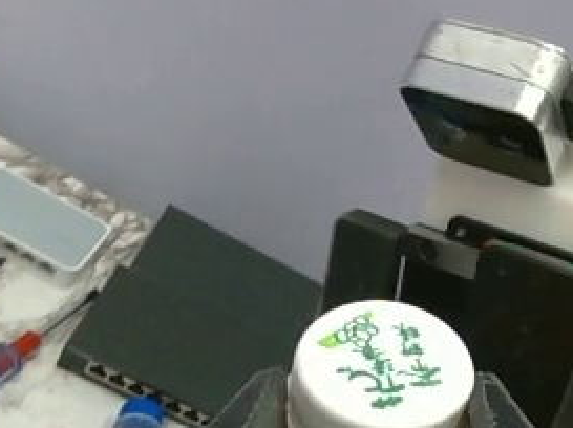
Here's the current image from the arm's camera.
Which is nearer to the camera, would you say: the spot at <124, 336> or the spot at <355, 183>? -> the spot at <124, 336>
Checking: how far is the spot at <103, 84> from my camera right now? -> approximately 76.3cm
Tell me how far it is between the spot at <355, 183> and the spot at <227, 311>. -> approximately 16.4cm
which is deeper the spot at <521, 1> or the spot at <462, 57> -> the spot at <521, 1>
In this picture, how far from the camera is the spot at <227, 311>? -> approximately 68.9cm
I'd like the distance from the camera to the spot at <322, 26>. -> approximately 68.2cm
